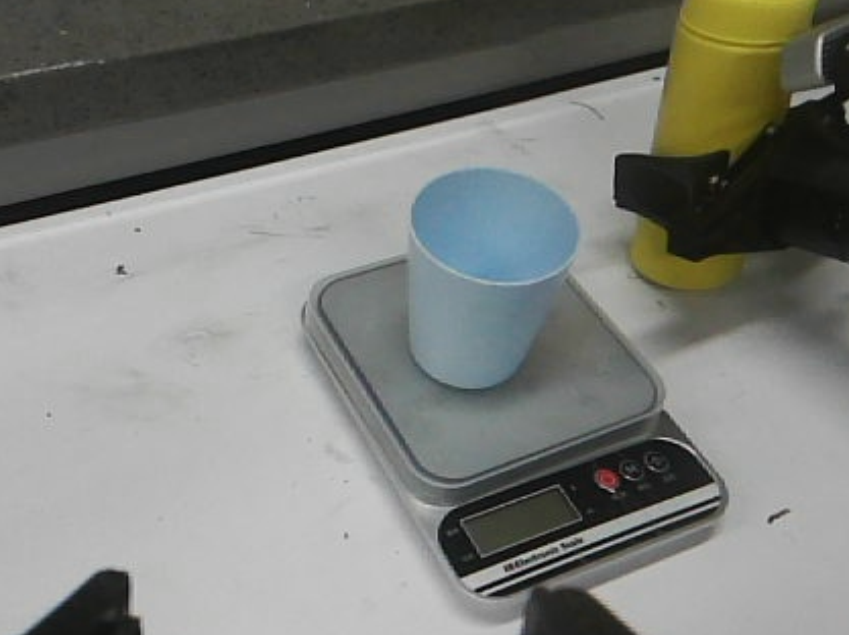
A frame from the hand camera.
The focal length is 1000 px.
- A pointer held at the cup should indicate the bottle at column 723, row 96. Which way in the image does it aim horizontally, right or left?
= right
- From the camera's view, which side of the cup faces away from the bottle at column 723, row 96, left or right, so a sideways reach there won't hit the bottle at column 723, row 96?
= left
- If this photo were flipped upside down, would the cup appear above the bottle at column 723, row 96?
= yes
